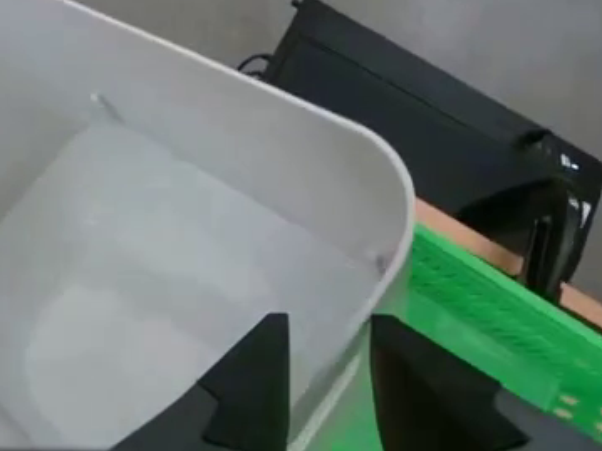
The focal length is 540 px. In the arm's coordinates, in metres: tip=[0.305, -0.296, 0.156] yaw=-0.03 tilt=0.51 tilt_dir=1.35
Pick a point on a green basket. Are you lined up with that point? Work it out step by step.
Green basket: at (564, 368)
Where the gripper would land: (237, 326)
Error right in the picture ≈ 0.146 m
Error up in the picture ≈ -0.019 m
Picture right, in the arm's axes = (cos(yaw), sin(yaw)) = (cos(-0.03), sin(-0.03)) = (1.000, -0.030)
Picture up, in the arm's axes = (-sin(yaw), cos(yaw)) = (0.030, 1.000)
Move = error right × picture right + error up × picture up = 0.146 × (1.000, -0.030) + (-0.019) × (0.030, 1.000) = (0.145, -0.023) m
Target = tip + move = (0.305, -0.296) + (0.145, -0.023) = (0.450, -0.319) m
Length of the move = √(0.145² + (-0.023)²) = 0.147 m
Lined up (within 0.02 m)? 0.147 ≥ 0.02, so no
